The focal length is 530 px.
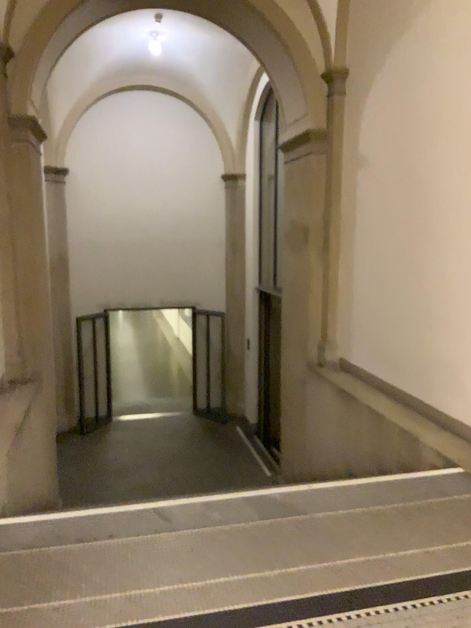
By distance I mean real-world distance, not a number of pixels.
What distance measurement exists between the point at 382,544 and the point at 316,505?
459 mm

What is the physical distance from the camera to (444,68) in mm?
3857

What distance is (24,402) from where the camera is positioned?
4355 mm

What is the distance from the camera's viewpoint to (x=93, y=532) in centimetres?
262

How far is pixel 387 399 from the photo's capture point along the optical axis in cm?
471

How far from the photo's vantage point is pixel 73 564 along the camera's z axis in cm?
238

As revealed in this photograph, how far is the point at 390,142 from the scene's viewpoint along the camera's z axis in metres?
4.66

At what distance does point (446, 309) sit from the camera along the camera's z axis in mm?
3920

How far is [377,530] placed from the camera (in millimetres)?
2662

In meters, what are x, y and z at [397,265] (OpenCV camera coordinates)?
(1.40, -0.41, 4.59)

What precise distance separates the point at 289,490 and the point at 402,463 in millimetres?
1501

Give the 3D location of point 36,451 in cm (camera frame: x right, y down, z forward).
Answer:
(-157, 109, 414)

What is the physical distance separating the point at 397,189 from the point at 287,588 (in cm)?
344

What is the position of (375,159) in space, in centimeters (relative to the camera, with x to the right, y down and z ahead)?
(130, -143, 494)

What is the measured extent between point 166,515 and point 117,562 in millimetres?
406

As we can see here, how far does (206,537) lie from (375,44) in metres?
4.52

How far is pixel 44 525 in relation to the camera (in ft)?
8.74
